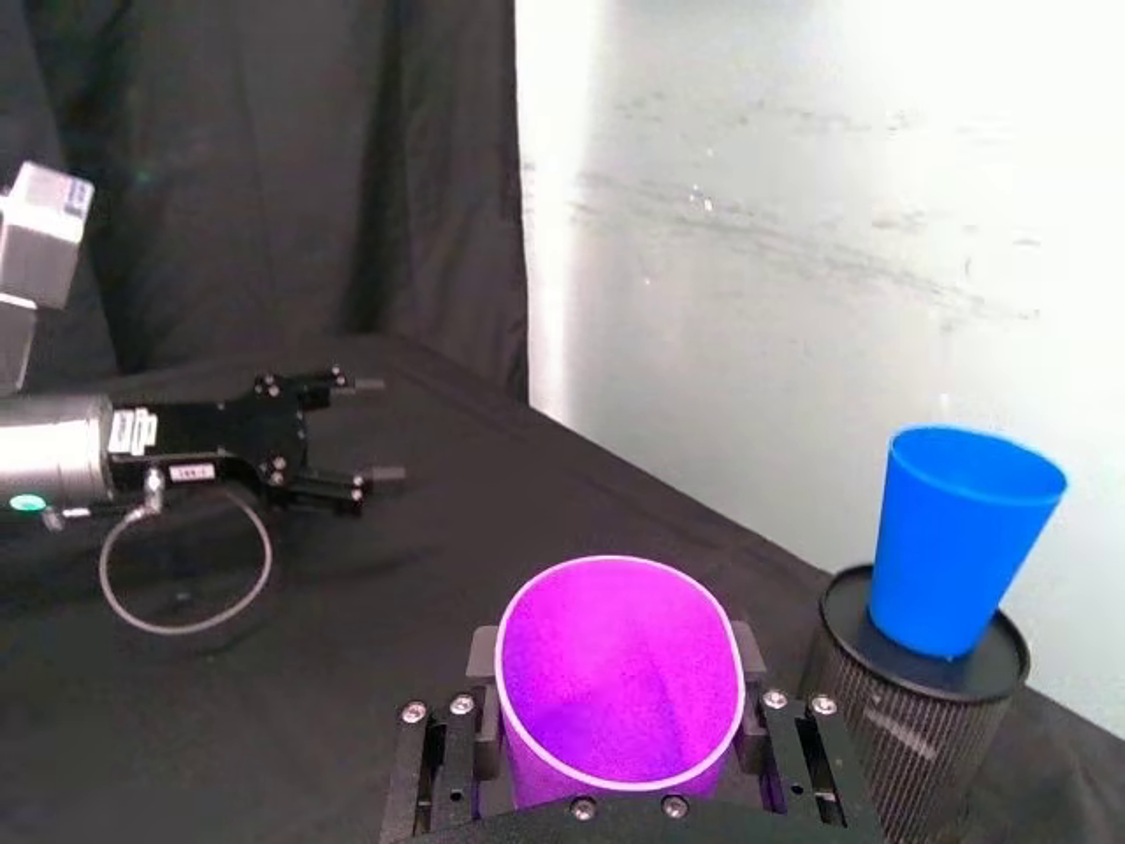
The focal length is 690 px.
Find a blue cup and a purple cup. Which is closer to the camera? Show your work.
Blue cup: at (971, 500), depth ≈ 24.5 cm
Purple cup: at (619, 667), depth ≈ 17.0 cm
Depths: 17.0 < 24.5
Answer: purple cup
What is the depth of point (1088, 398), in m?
0.584
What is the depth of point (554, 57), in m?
0.949
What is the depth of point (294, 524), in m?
0.508
